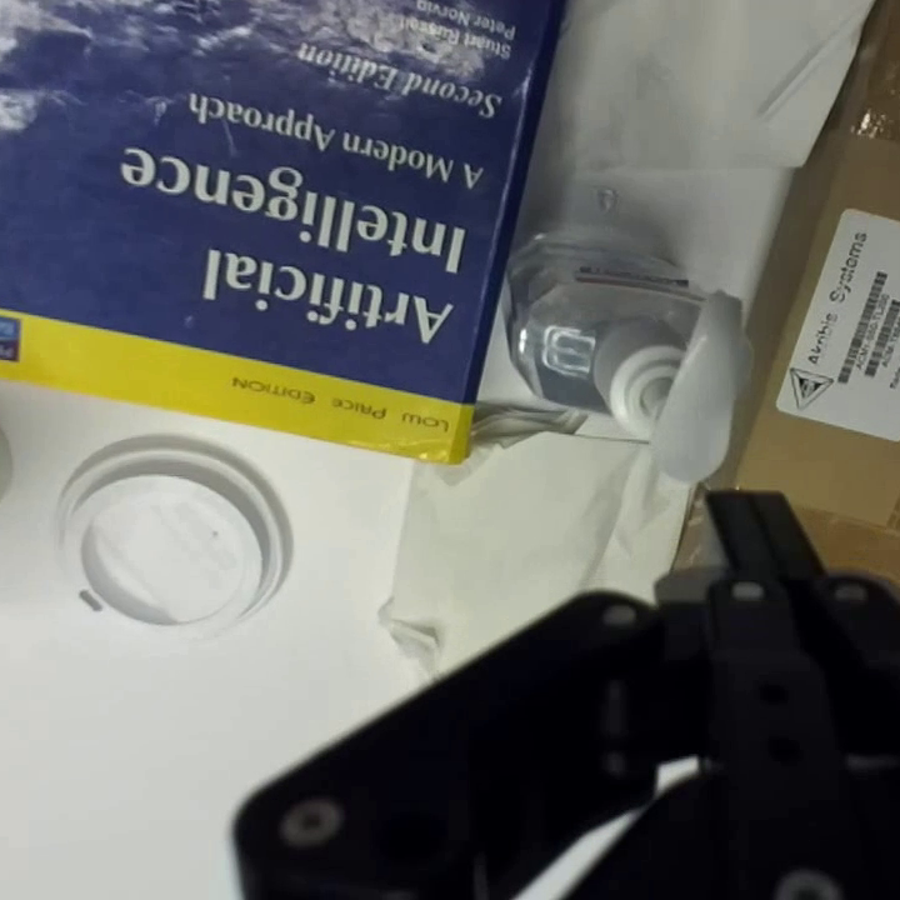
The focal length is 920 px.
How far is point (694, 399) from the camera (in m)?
0.21
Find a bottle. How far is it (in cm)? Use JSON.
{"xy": [626, 341], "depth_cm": 24.8}
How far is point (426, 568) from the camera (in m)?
0.40
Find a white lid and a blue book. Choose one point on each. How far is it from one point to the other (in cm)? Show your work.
White lid: pixel (171, 529), depth ≈ 36.7 cm
Blue book: pixel (221, 170), depth ≈ 29.4 cm
Gap across the image ≈ 13.0 cm
Depth gap = 36.7 - 29.4 = 7.3 cm
Straight-line distance = √(gap across the image² + depth gap²) = √(13.0² + 7.3²) = 14.9 cm
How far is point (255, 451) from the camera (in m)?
0.37
